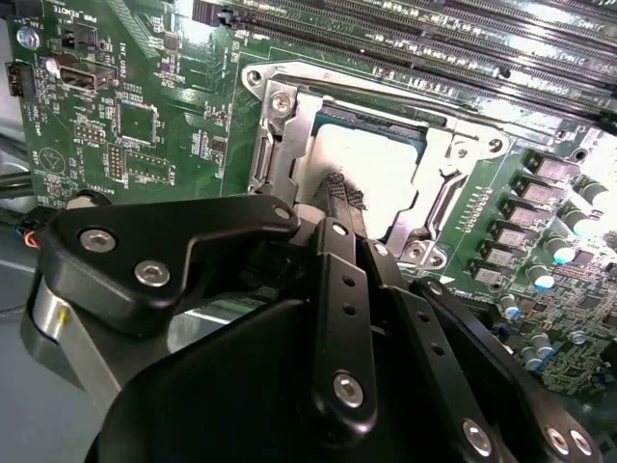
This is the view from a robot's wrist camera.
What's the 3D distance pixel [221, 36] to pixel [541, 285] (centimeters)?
16 centimetres.
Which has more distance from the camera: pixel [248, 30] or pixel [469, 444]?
Pixel [248, 30].
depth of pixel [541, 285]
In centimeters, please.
16 centimetres.
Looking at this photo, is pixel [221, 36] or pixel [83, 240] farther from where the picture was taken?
Pixel [221, 36].
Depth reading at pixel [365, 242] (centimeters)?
12 centimetres.
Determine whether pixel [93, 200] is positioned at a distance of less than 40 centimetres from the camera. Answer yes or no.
Yes.
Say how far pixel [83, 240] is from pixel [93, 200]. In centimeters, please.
12 centimetres.
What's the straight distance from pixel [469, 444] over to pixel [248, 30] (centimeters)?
13 centimetres.
